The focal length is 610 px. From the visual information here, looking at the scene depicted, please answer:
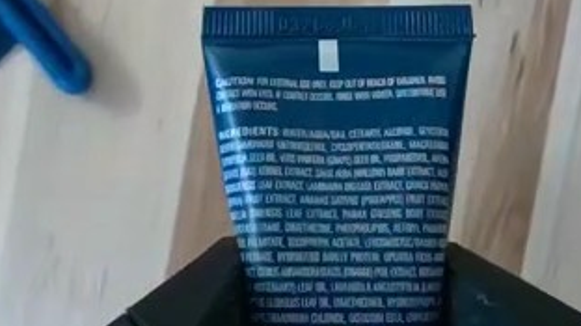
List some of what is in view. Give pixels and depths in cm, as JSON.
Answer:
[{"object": "dark blue tube", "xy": [337, 187], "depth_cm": 9.1}]

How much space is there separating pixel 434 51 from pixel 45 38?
0.099 meters

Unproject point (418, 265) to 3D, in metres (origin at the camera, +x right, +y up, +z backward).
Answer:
(0.019, -0.015, -0.090)

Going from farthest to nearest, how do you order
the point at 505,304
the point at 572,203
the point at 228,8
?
the point at 572,203, the point at 228,8, the point at 505,304

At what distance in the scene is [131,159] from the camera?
0.155 meters

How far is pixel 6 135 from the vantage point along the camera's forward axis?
6.17 inches

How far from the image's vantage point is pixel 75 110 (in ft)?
0.511

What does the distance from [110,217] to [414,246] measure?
0.092 meters

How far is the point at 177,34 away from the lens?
0.155 m

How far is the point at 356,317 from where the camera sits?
0.289 feet

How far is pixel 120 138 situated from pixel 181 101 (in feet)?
0.061

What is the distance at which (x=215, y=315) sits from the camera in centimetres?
7.8

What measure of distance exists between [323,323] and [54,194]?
0.315ft

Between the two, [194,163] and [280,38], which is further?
[194,163]

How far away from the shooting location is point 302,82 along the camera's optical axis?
0.095 meters

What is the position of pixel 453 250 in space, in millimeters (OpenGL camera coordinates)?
(27, -14, -99)

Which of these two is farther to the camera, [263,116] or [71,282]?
[71,282]

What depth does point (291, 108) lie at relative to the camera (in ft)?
0.308
